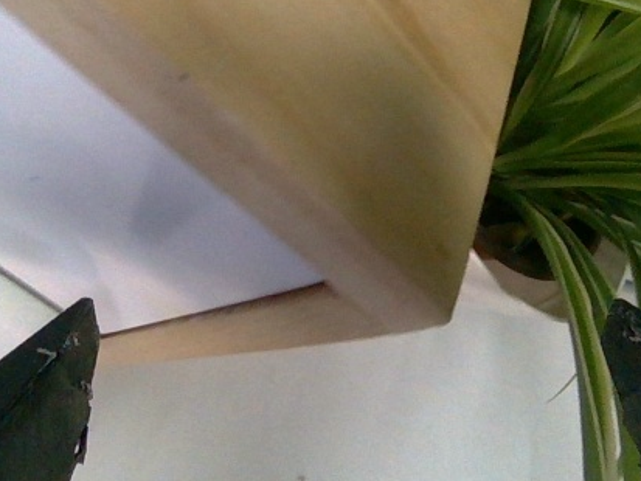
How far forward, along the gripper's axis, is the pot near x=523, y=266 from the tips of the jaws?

0.116 metres

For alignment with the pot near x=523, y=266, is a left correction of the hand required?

no

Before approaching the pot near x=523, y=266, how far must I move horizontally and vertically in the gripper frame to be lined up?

right 0.083 metres, then down 0.081 metres

